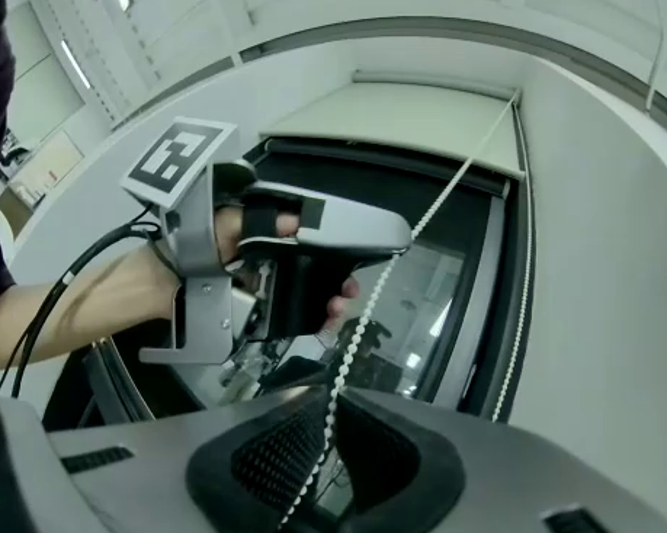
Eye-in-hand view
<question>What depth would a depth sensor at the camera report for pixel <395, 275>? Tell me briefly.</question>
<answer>From the viewpoint of this photo, pixel <395, 275> is 34.0cm away.</answer>
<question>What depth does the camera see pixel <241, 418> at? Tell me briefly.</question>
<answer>In this image, the depth of pixel <241, 418> is roughly 6.5cm.</answer>
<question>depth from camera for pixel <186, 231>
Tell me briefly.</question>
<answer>Along the camera's viewing axis, pixel <186, 231> is 10.6cm out.</answer>
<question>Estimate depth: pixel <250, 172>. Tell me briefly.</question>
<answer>The camera is separated from pixel <250, 172> by 11.2cm.</answer>
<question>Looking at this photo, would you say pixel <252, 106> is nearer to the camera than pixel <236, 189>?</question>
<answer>nope</answer>
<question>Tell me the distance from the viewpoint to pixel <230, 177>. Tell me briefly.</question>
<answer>The range from the camera to pixel <230, 177> is 11.4cm.</answer>
